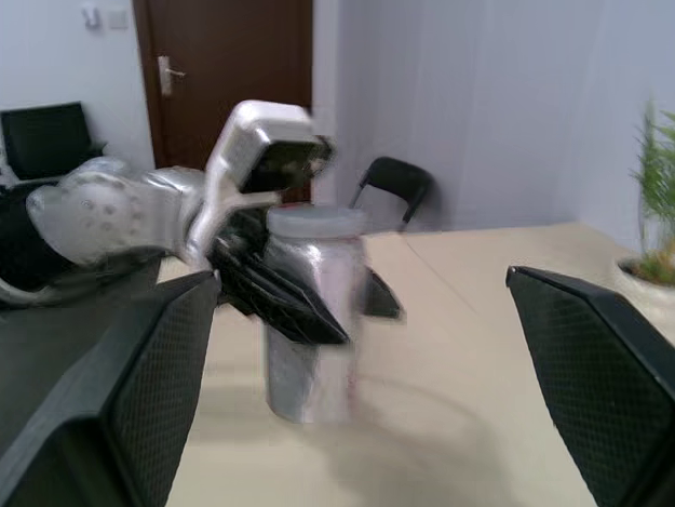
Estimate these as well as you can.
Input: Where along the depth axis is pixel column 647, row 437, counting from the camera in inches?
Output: roughly 2.4 inches
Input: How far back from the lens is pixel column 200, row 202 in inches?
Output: roughly 10.0 inches
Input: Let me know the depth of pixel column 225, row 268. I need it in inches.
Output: roughly 9.0 inches
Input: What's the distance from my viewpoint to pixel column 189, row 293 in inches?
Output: roughly 3.3 inches
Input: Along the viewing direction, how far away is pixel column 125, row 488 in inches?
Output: roughly 2.4 inches
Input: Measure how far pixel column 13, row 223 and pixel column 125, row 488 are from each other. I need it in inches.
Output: roughly 11.5 inches
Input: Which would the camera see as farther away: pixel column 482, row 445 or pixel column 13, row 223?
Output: pixel column 482, row 445
